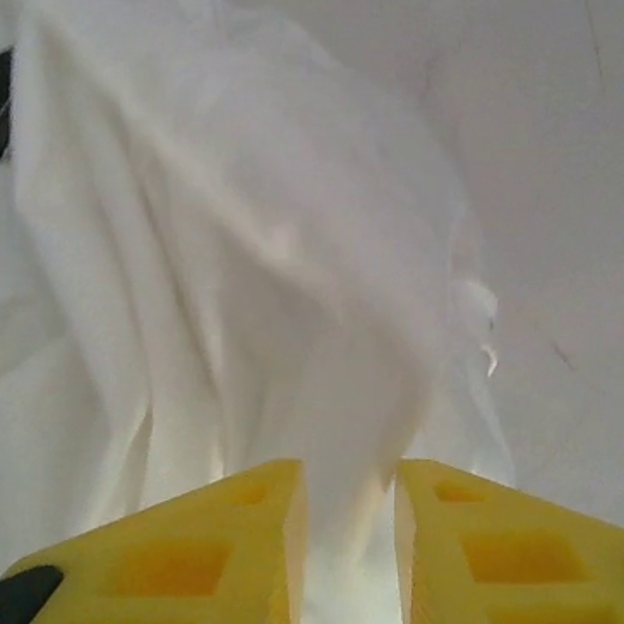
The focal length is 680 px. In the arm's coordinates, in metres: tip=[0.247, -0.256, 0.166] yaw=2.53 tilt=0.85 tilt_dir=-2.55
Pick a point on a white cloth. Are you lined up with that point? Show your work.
White cloth: pixel (211, 276)
Spot straight below the gripper: (185, 484)
Gap right in the picture ≈ -0.010 m, after correcting for the viewing angle (in raw pixels, the point is right of the landing spot)
Gap up in the picture ≈ 0.048 m
Picture right, in the arm's axes = (cos(yaw), sin(yaw)) = (cos(2.53), sin(2.53)) = (-0.819, 0.574)
Picture up, in the arm's axes = (-sin(yaw), cos(yaw)) = (-0.574, -0.819)
Move = gap right × picture right + gap up × picture up = -0.010 × (-0.819, 0.574) + 0.048 × (-0.574, -0.819) = (-0.019, -0.045) m
Goal = tip + move = (0.247, -0.256) + (-0.019, -0.045) = (0.228, -0.301) m
Distance to move = √((-0.019)² + (-0.045)²) = 0.049 m
Lined up (within 0.02 m)? 0.049 ≥ 0.02, so no
